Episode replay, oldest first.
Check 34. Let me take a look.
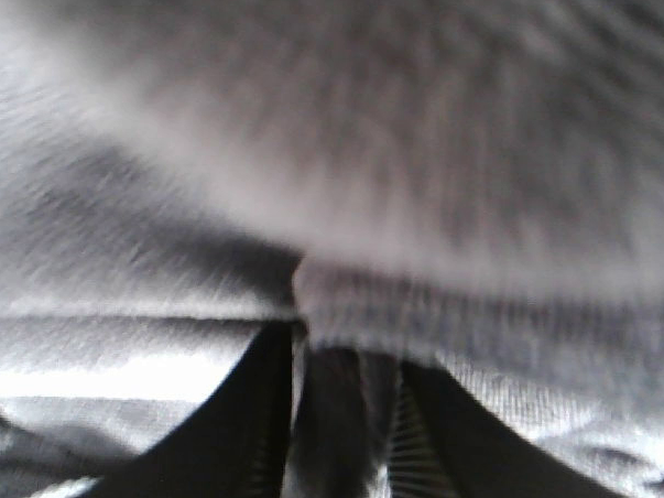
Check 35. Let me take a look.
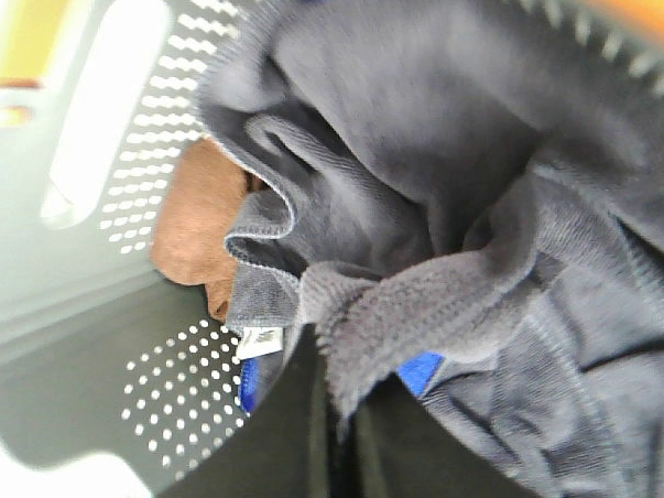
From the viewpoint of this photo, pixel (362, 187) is 25 cm away.
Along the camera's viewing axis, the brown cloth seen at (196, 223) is 30 cm out.
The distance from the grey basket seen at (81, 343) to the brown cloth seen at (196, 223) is 8 cm.
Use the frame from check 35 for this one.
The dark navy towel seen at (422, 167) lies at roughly 24 cm from the camera.
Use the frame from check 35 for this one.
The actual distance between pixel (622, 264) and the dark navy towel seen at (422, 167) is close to 9 cm.
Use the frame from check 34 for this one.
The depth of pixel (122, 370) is 12 cm.
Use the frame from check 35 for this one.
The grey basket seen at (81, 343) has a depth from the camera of 28 cm.
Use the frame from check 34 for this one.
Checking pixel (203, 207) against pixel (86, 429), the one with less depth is pixel (203, 207).
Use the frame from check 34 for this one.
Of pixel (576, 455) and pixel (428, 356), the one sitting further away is pixel (576, 455).
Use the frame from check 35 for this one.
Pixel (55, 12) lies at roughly 18 cm from the camera.
